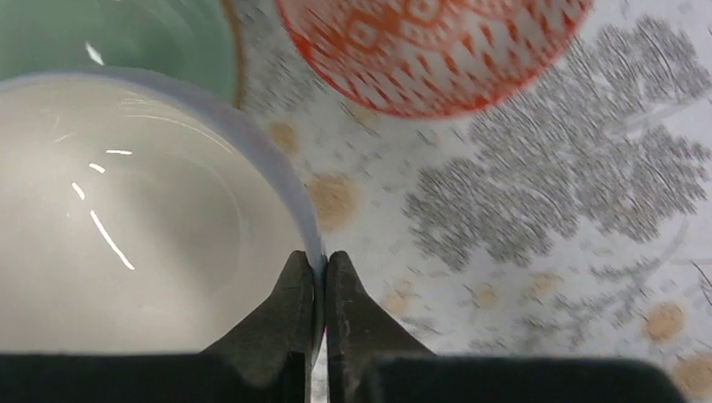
distance from the surface at (144, 191) to the surface at (484, 292)? 18.5 centimetres
The surface at (669, 95): less than 37 centimetres from camera? Return a boolean. True
Which is nearest the camera out of the surface at (639, 59) and the surface at (206, 214)? The surface at (206, 214)
I need to know which of the surface at (484, 292) and the surface at (220, 319) is farther from the camera. The surface at (484, 292)
